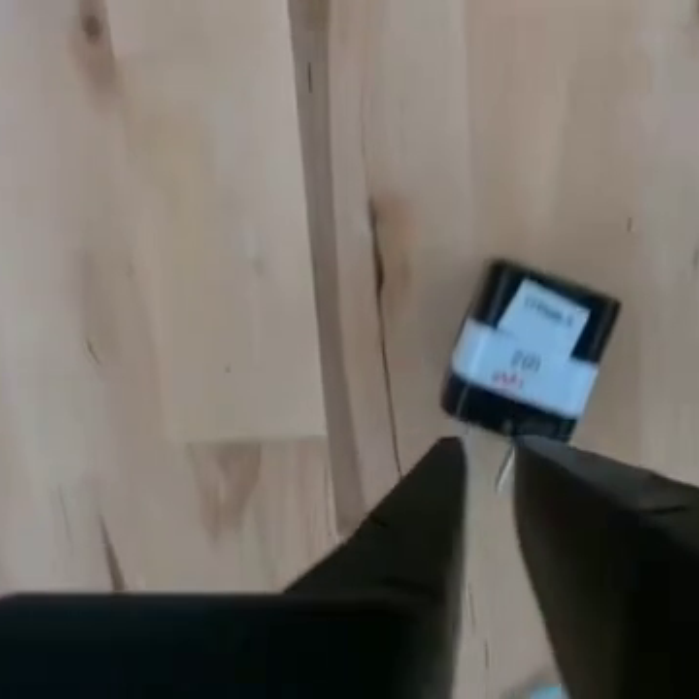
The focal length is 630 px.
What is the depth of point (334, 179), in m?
0.163
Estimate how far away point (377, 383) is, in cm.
17.2
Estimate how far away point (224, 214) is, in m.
0.165
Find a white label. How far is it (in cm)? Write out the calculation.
Position in the image: (523, 371)
Edges: (457, 347), (589, 395)
Size in the image = sqrt((589 - 457)**2 + (395 - 347)**2) = 140 px
True size ~ 3.3 cm
Distance = focal length * true size / size in the image = 630 * 3.3 / 140 = 14.8 cm
